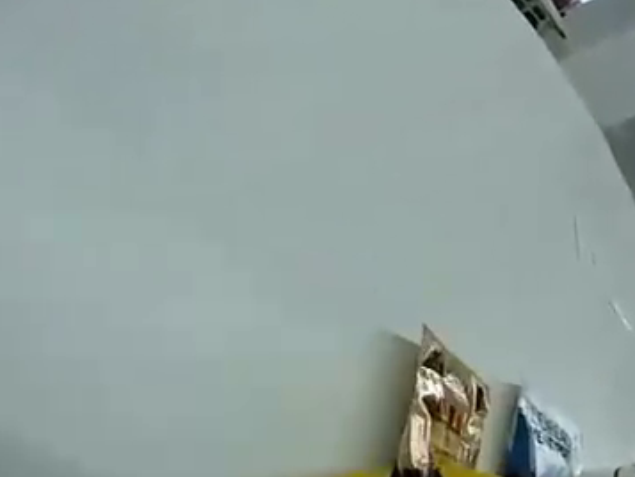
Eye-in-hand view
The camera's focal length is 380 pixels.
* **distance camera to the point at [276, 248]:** 11.8 cm
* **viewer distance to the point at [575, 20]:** 188.6 cm
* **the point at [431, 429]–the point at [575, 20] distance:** 296.2 cm
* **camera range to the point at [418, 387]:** 11.5 cm
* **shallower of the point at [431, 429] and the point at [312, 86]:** The point at [431, 429]
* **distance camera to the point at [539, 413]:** 16.6 cm
